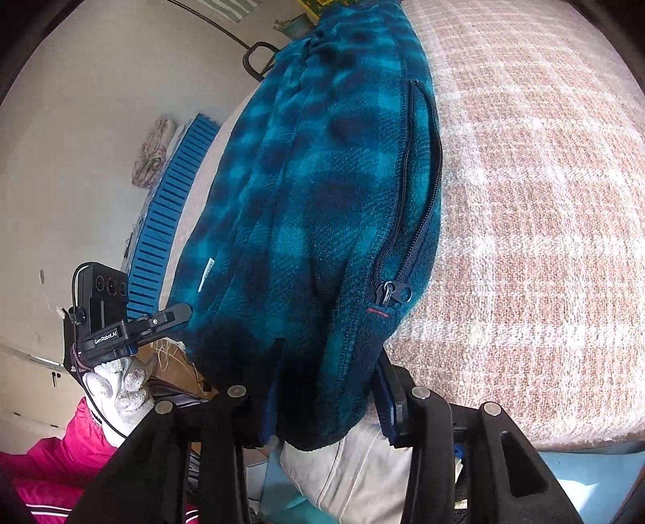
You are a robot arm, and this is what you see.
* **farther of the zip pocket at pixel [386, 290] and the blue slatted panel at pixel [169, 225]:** blue slatted panel
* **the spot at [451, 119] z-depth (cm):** 12.0
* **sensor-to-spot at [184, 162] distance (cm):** 156.3
